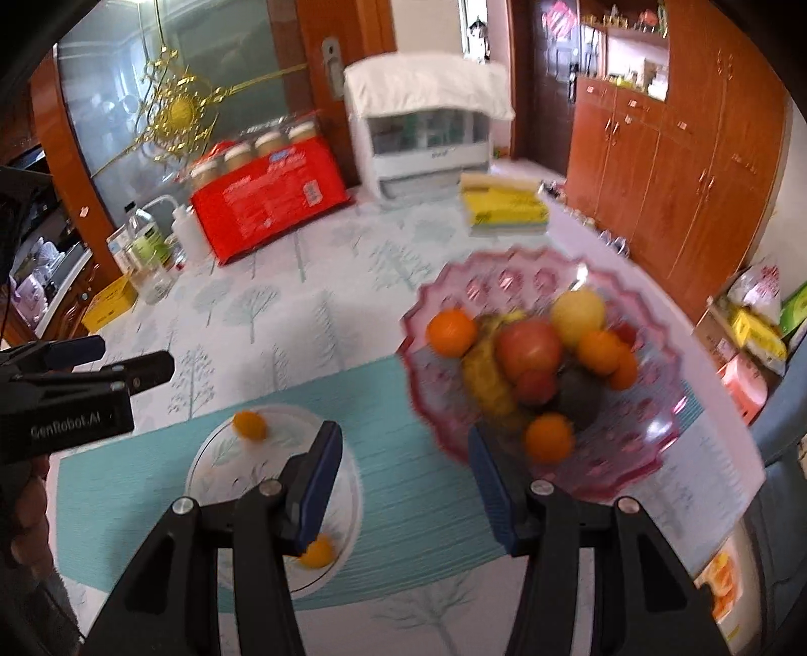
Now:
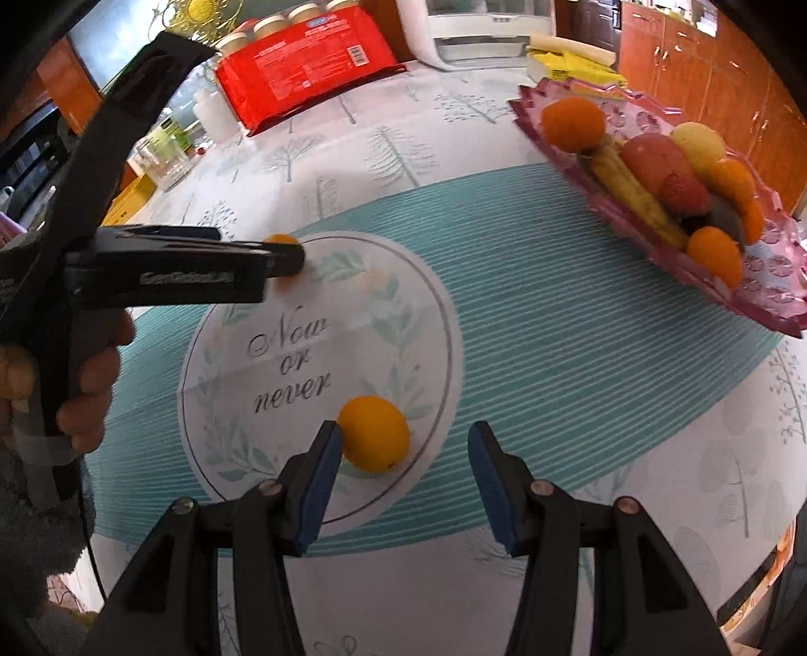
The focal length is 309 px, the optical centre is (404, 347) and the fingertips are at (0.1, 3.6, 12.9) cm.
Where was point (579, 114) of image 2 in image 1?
[453, 328]
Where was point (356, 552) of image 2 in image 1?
[307, 609]
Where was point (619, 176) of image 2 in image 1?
[480, 378]
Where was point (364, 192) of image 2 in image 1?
[307, 369]
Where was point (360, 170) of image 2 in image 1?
[305, 343]
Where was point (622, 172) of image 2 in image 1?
[485, 372]
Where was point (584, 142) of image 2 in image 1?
[455, 353]
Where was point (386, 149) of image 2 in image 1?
[325, 322]
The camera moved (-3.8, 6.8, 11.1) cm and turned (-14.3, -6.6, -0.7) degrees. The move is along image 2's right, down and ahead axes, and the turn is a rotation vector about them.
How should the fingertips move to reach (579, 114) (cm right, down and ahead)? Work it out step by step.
Same point in image 1: (453, 328)
Lens distortion: too large to triangulate
Depth ~ 12.5 cm
Right of the camera ~ 10.8 cm
Down from the camera ~ -14.3 cm
From the fingertips = (right, down, depth) - fingertips = (10.8, -14.3, 12.5) - (0.1, 3.6, 12.9) = (10.7, -17.9, -0.4) cm
Between the fingers? no
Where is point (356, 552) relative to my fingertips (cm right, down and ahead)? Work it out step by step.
Same point in image 1: (307, 609)
Lens distortion: too large to triangulate
Depth ~ 12.5 cm
Right of the camera ~ -2.3 cm
Down from the camera ~ 10.0 cm
From the fingertips = (right, down, depth) - fingertips = (-2.3, 10.0, 12.5) - (0.1, 3.6, 12.9) = (-2.4, 6.4, -0.4) cm
Between the fingers? no
